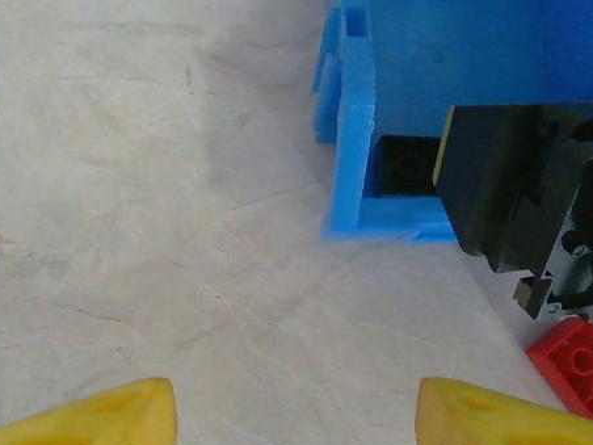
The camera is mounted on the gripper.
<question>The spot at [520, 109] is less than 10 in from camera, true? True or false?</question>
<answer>true</answer>
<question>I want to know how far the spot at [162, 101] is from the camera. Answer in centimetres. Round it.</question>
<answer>29 cm</answer>
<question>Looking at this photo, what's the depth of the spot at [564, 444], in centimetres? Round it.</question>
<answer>7 cm</answer>
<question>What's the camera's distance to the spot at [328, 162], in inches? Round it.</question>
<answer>11 in</answer>
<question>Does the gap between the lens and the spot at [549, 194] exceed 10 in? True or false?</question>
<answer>false</answer>
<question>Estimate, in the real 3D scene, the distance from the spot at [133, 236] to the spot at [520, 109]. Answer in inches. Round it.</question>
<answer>8 in</answer>
